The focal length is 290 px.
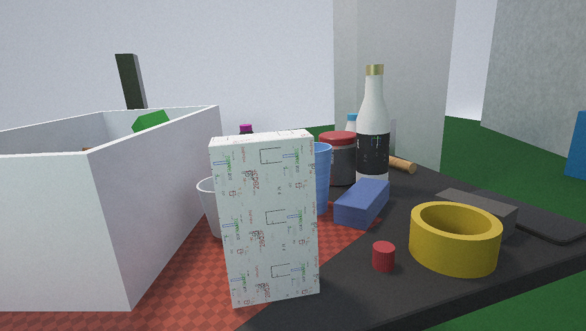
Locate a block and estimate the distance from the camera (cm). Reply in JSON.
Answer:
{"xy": [361, 203], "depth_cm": 43.0}

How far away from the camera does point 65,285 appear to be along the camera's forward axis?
29.8 centimetres

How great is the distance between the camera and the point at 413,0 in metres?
1.48

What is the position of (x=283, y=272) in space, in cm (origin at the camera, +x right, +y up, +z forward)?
(-0.9, -10.8, 29.6)

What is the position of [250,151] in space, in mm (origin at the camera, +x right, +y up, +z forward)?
(-37, 12, 253)

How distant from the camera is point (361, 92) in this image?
153.3 cm

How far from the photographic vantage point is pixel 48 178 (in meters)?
0.26

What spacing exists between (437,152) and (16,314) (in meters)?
1.92

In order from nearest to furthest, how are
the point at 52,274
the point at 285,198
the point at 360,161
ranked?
the point at 285,198 → the point at 52,274 → the point at 360,161

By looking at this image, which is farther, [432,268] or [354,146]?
[354,146]

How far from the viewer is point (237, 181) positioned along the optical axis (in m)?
0.26

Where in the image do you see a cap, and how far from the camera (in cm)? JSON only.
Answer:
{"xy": [383, 256], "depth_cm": 33.2}

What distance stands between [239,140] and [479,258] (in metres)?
0.28

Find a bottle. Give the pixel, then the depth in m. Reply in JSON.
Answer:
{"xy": [373, 129], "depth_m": 0.505}

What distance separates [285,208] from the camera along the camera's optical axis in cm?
27.5

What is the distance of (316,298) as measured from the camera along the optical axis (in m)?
0.30

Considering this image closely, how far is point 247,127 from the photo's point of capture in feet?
2.31

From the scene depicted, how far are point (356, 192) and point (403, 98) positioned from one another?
4.365ft

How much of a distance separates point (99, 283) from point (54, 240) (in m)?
0.06

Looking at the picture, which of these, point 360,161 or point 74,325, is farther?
point 360,161
